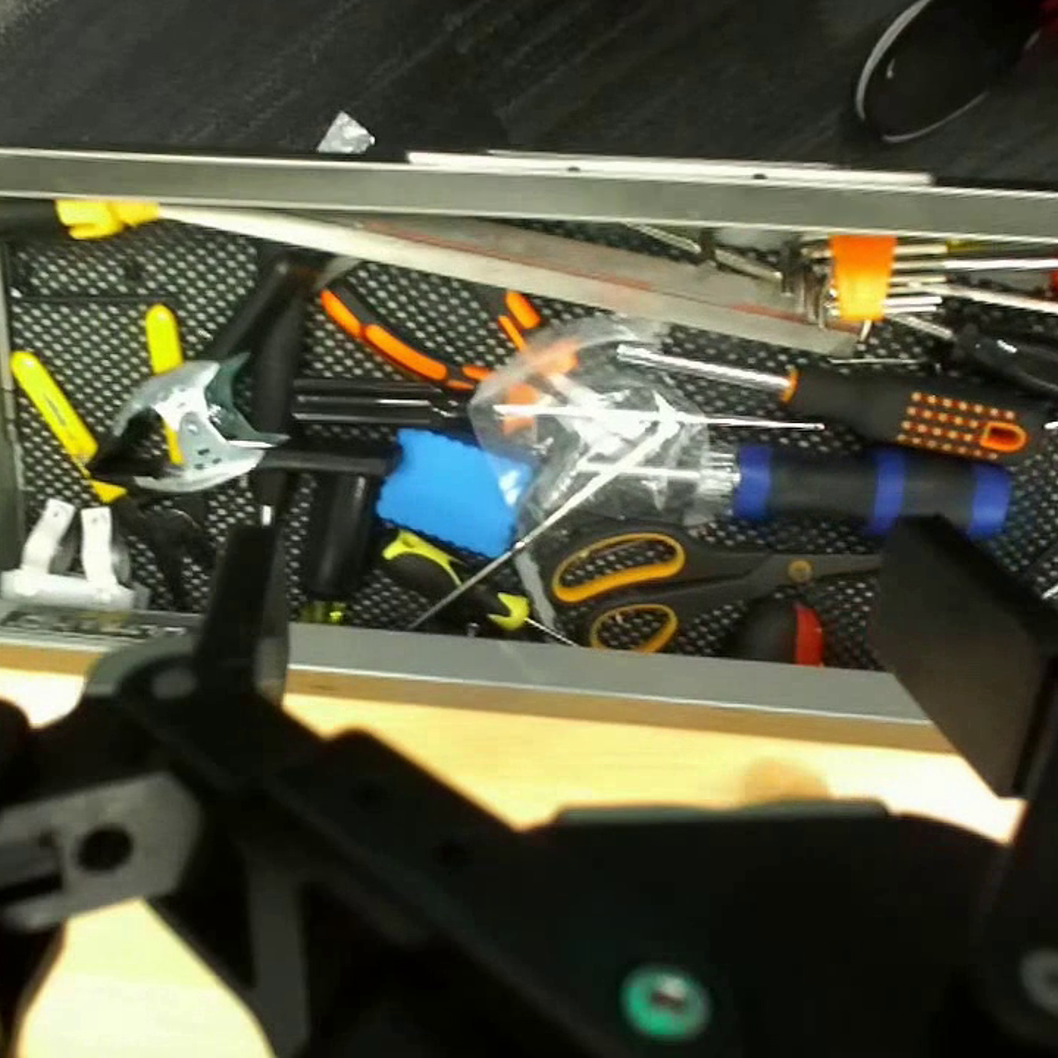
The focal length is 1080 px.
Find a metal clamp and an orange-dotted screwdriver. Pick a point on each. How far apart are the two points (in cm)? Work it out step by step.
Metal clamp: at (191, 425), depth ≈ 52.4 cm
Orange-dotted screwdriver: at (907, 412), depth ≈ 52.1 cm
Offset in the image plane ≈ 34.6 cm
Depth offset = 52.4 - 52.1 = 0.3 cm
Straight-line distance = √(offset in the image plane² + depth offset²) = √(34.6² + 0.3²) = 34.6 cm
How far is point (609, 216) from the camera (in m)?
0.464
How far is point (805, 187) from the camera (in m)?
0.450
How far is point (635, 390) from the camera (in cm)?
52.1
